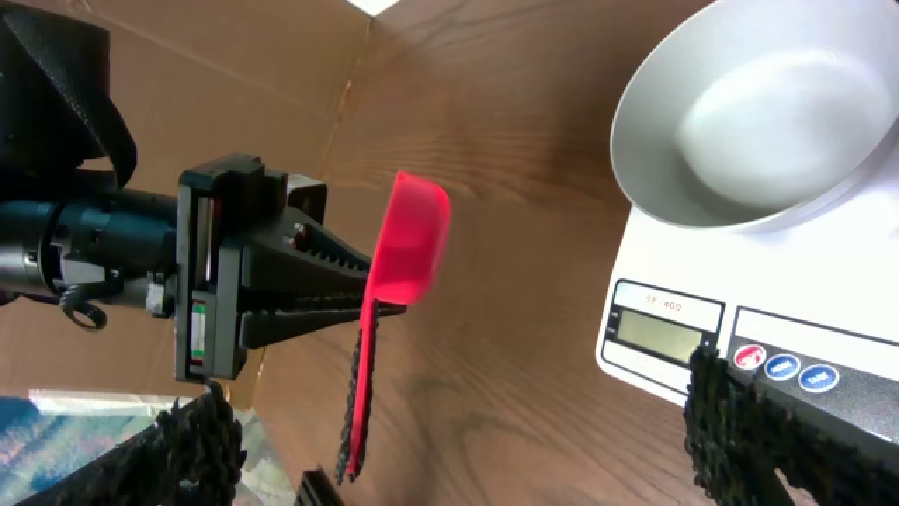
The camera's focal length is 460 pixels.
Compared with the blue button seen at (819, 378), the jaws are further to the left in the image.
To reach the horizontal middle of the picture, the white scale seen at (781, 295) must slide left.
